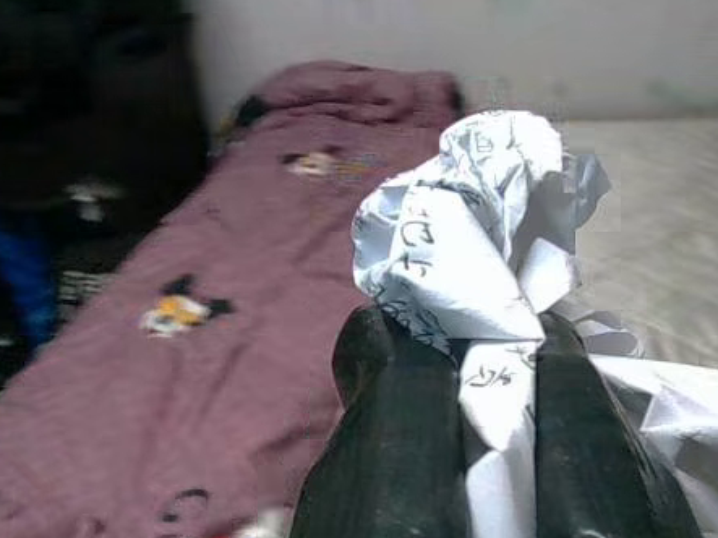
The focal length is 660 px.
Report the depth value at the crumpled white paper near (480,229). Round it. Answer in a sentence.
That's 8 centimeters.
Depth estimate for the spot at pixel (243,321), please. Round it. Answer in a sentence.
I'd say 83 centimeters.
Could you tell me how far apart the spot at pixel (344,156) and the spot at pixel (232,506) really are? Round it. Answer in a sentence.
That's roughly 80 centimeters.
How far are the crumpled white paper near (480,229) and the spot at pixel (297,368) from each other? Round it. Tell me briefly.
Roughly 66 centimeters.
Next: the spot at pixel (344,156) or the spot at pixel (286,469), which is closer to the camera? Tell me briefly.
Closer: the spot at pixel (286,469)
